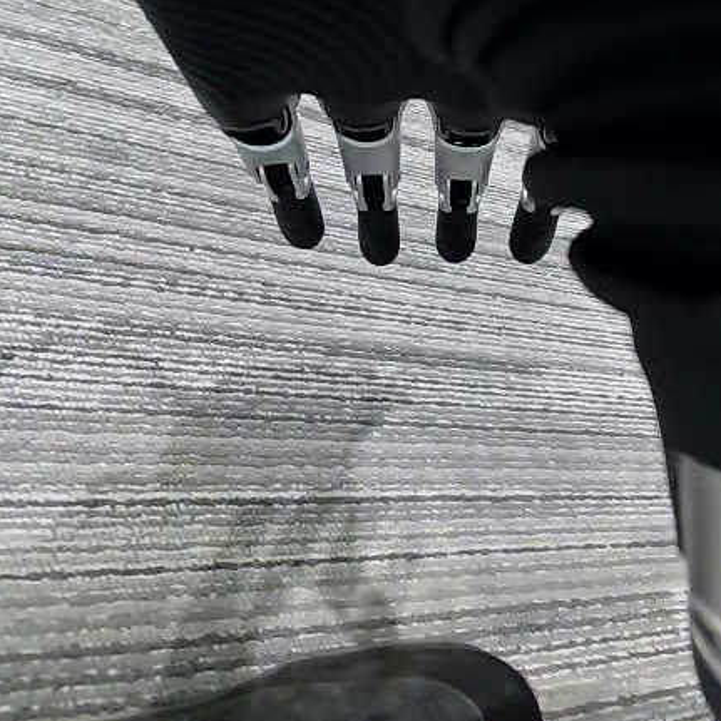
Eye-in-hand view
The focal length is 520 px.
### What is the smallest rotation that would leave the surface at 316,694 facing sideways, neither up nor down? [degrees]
79°

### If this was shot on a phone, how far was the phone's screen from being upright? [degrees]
56°

